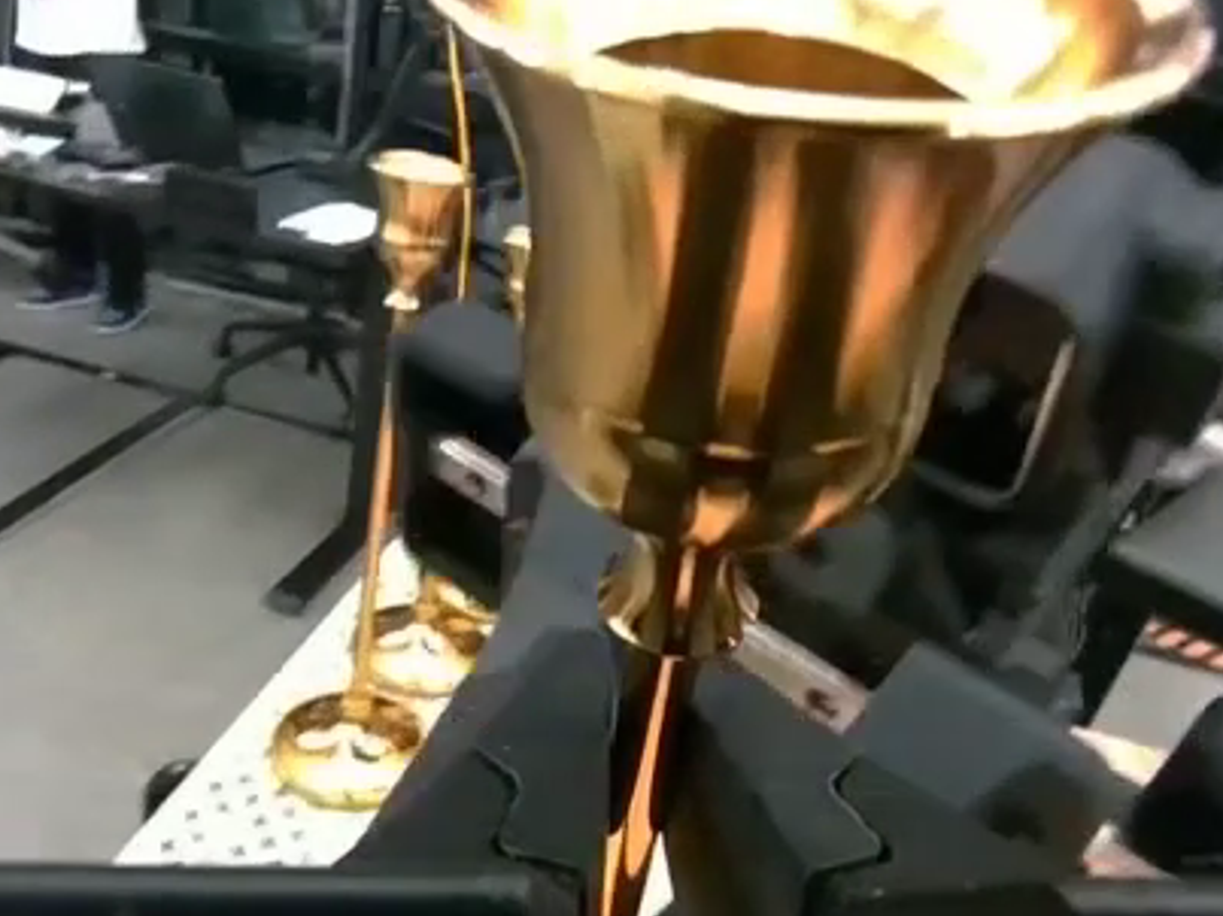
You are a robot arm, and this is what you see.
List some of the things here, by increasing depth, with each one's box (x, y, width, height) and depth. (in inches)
1. black office chair: [164, 167, 209, 270]; 70.2 in
2. black laptop: [91, 61, 152, 109]; 80.2 in

